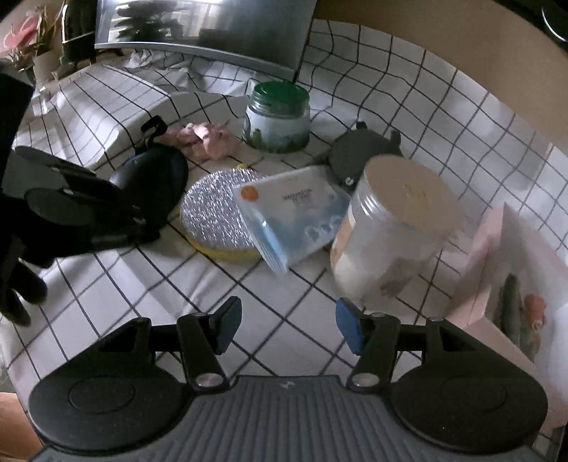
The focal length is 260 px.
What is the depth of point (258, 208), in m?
0.208
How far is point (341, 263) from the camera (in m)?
0.193
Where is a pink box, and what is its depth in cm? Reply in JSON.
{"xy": [478, 284], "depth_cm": 18.0}
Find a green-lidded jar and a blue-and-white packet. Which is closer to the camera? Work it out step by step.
Green-lidded jar: at (277, 117), depth ≈ 26.4 cm
Blue-and-white packet: at (295, 217), depth ≈ 22.0 cm
Depths: 22.0 < 26.4
Answer: blue-and-white packet
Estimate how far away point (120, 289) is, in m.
0.184
